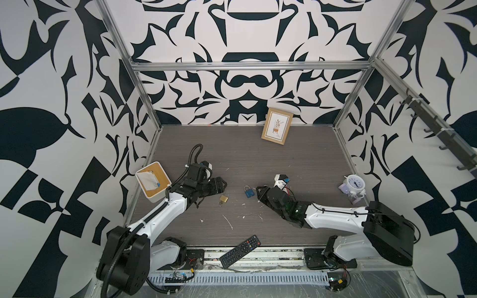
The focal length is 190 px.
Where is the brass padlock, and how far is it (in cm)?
(224, 198), 92.3 cm
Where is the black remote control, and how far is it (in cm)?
(230, 257), 74.3 cm
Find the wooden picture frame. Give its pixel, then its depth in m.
(275, 128), 1.128 m
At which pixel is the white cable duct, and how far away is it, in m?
(193, 278), 0.714 m
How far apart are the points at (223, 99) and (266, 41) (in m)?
0.409
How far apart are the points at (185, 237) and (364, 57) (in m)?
1.209
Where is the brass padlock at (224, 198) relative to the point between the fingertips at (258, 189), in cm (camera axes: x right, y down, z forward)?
-16.3, 6.1, 6.0
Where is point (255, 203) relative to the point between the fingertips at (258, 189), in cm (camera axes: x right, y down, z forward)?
-1.4, 8.1, 4.6
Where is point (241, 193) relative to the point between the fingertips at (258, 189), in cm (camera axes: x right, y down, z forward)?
-8.1, 4.0, 7.1
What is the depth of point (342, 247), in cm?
61.0
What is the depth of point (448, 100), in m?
0.616
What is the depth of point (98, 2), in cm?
73.2
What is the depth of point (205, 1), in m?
0.756
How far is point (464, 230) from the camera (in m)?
0.569
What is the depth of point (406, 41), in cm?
78.2
